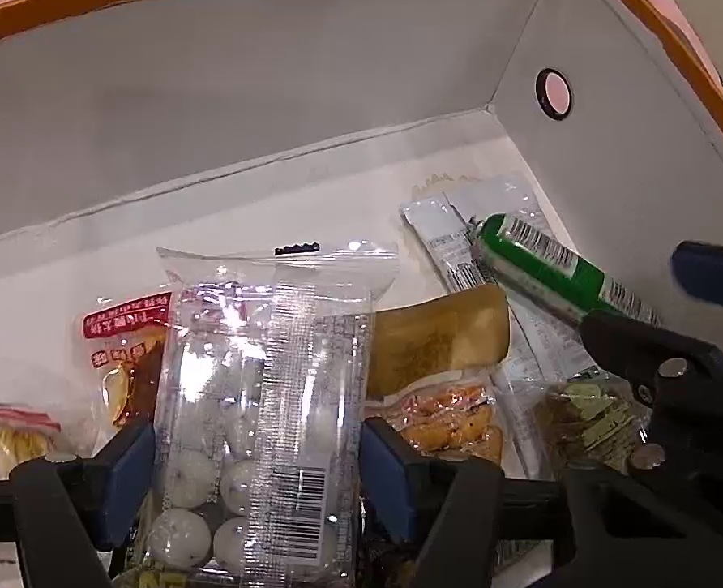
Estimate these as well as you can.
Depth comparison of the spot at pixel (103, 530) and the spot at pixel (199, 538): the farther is the spot at pixel (199, 538).
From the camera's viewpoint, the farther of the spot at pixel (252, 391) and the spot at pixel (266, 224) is the spot at pixel (266, 224).
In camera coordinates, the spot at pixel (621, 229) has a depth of 239 millimetres.
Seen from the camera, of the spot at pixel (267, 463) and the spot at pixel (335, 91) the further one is the spot at pixel (335, 91).
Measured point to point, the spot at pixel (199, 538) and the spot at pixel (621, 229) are 201 millimetres apart.
